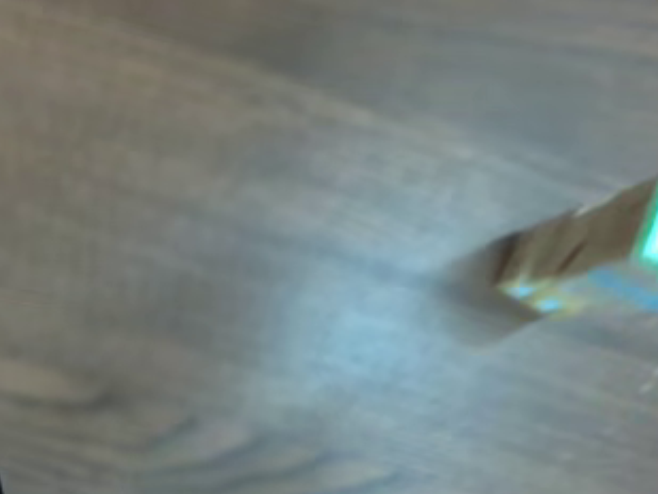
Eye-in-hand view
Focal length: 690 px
Point (252, 30) has a depth from the camera of 0.33 metres.
The scene depth at point (333, 271) is 0.32 metres.
The camera sees point (256, 124) at a depth of 0.33 metres.
